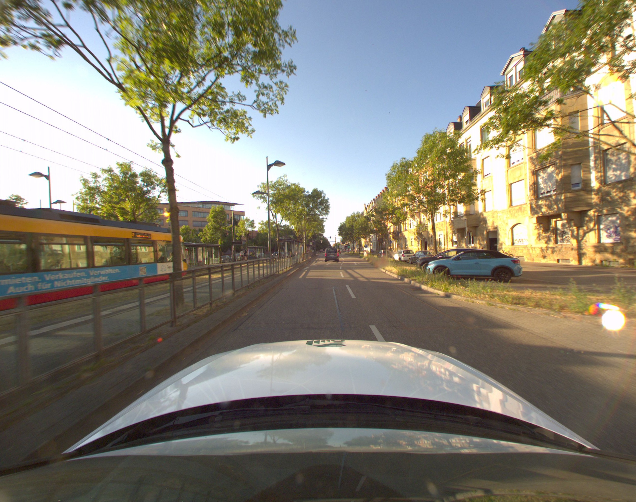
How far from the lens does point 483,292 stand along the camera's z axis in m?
7.14

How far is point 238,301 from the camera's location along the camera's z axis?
21.2 feet

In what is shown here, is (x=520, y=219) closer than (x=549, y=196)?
No

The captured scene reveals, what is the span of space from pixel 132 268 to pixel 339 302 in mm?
10598

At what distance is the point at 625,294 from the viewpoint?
6.18m

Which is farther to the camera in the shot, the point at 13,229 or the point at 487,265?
the point at 487,265

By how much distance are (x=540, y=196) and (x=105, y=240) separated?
26714mm

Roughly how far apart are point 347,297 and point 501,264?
859 cm

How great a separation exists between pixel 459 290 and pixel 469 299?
0.75 metres

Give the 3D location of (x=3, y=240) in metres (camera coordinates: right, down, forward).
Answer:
(-9.14, -0.27, 6.82)

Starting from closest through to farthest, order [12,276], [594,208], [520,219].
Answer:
[12,276], [594,208], [520,219]

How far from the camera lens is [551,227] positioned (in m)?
17.9

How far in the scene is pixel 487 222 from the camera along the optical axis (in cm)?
2495

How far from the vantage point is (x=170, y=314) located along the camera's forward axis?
4.25 meters

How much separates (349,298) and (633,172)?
59.4ft

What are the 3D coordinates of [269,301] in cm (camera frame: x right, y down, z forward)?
(-157, 152, 706)

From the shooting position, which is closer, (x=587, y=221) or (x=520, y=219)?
(x=587, y=221)

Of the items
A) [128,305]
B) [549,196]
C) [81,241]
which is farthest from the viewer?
[549,196]

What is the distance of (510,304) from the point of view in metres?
6.04

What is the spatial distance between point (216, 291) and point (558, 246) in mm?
23008

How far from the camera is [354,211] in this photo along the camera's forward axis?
5808 centimetres

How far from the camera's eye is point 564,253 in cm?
1702

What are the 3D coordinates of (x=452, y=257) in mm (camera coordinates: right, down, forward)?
(6790, 407, 12455)
